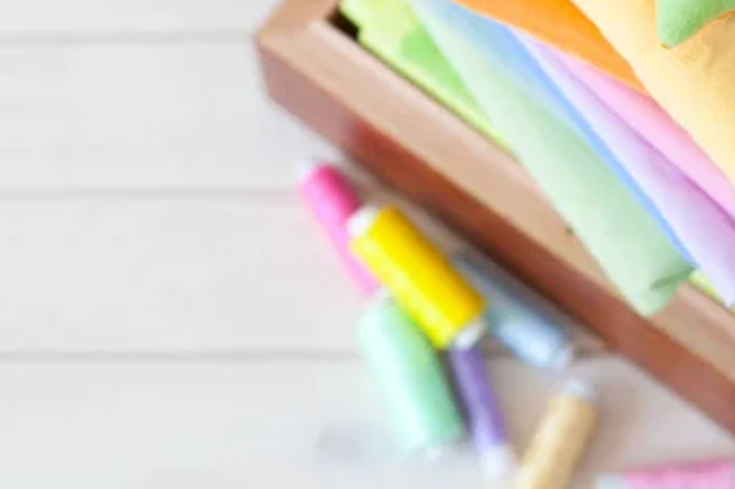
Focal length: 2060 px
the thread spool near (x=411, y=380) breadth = 0.021m
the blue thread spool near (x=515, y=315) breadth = 0.020m
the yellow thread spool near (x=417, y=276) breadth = 0.022m
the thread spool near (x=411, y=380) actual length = 0.056m
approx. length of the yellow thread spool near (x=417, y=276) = 0.060m
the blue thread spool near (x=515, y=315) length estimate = 0.054m
